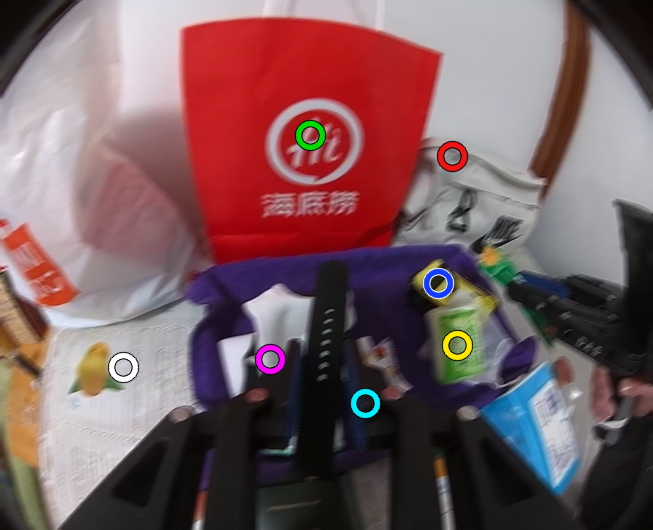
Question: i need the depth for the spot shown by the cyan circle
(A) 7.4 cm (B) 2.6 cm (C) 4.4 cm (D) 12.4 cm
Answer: (A) 7.4 cm

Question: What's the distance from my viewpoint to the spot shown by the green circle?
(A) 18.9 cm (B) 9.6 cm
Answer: (A) 18.9 cm

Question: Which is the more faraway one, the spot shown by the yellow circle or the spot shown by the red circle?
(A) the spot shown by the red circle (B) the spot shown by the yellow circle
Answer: (A) the spot shown by the red circle

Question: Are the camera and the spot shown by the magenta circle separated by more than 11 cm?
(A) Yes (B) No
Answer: (A) Yes

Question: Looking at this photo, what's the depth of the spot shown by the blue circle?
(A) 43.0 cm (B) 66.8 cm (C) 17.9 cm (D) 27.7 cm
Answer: (D) 27.7 cm

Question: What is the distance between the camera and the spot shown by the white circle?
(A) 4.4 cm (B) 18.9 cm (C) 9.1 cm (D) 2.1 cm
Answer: (B) 18.9 cm

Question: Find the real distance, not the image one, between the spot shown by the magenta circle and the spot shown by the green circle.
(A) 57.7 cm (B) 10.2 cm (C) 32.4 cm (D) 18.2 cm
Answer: (D) 18.2 cm

